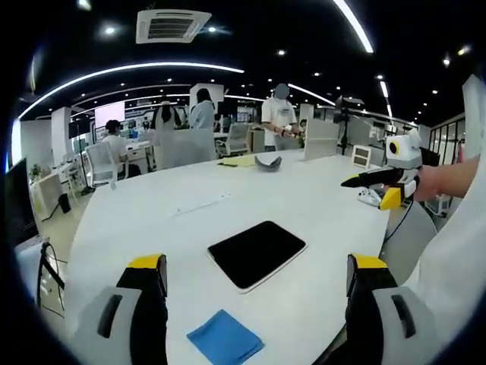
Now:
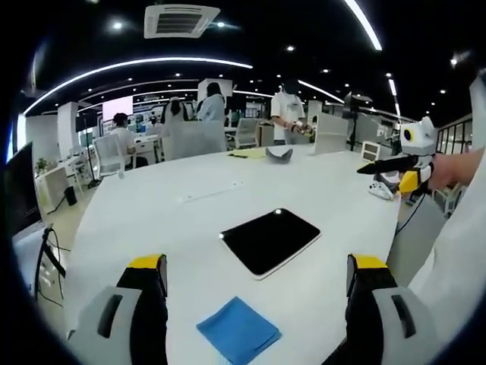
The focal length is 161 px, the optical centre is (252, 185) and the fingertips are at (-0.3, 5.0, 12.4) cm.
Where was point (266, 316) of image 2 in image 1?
[250, 328]
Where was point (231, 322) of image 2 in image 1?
[218, 333]
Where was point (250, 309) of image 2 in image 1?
[235, 321]
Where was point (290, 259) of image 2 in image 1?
[274, 273]
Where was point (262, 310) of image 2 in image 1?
[246, 322]
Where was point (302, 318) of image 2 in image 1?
[285, 330]
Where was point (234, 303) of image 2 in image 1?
[220, 315]
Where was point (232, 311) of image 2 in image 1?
[218, 323]
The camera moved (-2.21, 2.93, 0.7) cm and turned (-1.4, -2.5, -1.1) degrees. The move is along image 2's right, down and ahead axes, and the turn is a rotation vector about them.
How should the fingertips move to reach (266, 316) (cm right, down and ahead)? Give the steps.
In image 1: (250, 328)
Lens distortion: too large to triangulate
Depth ≈ 20.0 cm
Right of the camera ≈ 2.3 cm
Down from the camera ≈ 21.6 cm
Offset = (right, down, depth) - fingertips = (2.3, 21.6, 20.0) - (-0.3, 5.0, 12.4) = (2.6, 16.6, 7.6) cm
Would the fingertips close on that exact spot? no
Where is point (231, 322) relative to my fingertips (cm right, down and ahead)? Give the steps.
In image 1: (218, 333)
Lens distortion: too large to triangulate
Depth ≈ 17.9 cm
Right of the camera ≈ -3.1 cm
Down from the camera ≈ 20.9 cm
Offset = (right, down, depth) - fingertips = (-3.1, 20.9, 17.9) - (-0.3, 5.0, 12.4) = (-2.8, 15.9, 5.5) cm
Would the fingertips close on that exact spot? no
